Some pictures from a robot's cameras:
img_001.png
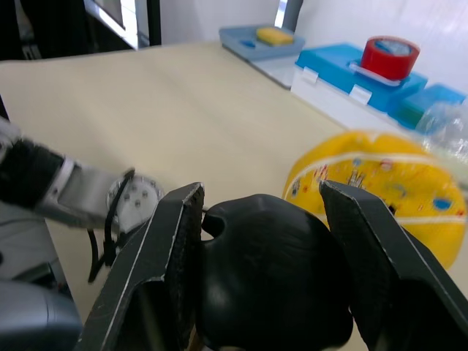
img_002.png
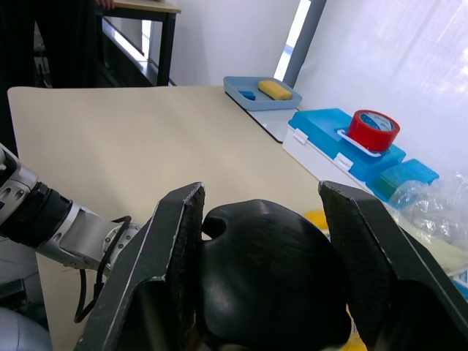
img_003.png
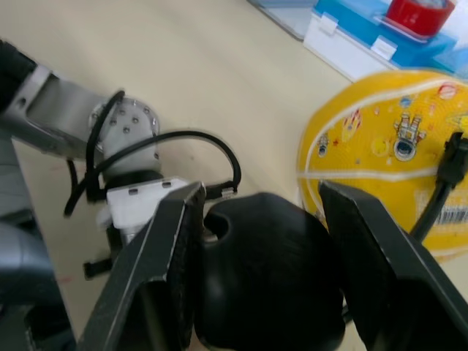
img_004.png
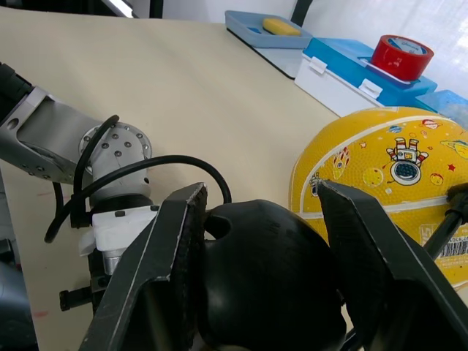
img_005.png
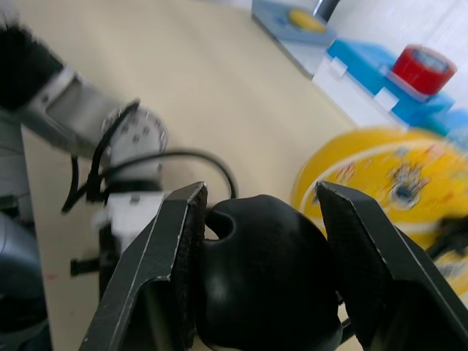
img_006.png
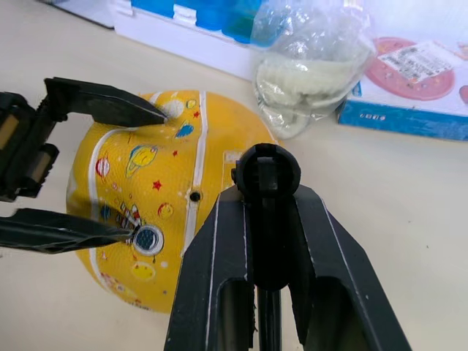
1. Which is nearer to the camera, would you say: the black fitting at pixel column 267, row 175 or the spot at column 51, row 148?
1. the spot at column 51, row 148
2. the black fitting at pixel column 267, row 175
2
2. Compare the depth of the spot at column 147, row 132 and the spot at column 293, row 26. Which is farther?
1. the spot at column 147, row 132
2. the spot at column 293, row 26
2
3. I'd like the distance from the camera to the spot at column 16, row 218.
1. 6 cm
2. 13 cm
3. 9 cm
2
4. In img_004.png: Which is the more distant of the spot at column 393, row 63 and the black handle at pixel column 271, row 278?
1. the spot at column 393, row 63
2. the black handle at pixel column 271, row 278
1
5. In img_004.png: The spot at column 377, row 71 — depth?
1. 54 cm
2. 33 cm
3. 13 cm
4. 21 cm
1
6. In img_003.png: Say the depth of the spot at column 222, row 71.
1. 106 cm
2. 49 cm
2
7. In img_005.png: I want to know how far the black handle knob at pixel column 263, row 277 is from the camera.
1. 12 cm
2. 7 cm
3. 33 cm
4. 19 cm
2
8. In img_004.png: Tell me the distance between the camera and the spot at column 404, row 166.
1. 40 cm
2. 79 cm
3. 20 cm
3
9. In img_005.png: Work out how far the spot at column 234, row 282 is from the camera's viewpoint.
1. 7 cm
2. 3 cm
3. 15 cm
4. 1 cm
1
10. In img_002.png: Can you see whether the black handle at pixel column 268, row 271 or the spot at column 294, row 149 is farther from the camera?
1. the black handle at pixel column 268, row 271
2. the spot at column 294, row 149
2
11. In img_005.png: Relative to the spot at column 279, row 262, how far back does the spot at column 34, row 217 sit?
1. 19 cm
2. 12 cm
1
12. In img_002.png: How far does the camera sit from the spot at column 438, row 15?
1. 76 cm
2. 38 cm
1
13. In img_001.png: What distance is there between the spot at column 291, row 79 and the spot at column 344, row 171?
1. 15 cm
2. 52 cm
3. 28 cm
2
